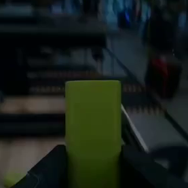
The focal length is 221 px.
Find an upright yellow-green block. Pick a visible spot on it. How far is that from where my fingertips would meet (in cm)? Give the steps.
Where the fingertips would meet: at (92, 153), depth: about 10.9 cm
Upright yellow-green block: at (94, 157), depth: about 9.2 cm
Ahead = object depth - fingertip depth = 9.2 - 10.9 = -1.7 cm
Right of the fingertips: about -0.1 cm
Down from the fingertips: about -0.1 cm
Distance = sqrt(ahead^2 + right^2 + down^2) = sqrt((-1.7)^2 + (-0.1)^2 + (-0.1)^2) = 1.7 cm
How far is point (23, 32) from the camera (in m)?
0.664
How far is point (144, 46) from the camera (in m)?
4.116
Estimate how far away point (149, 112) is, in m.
2.221
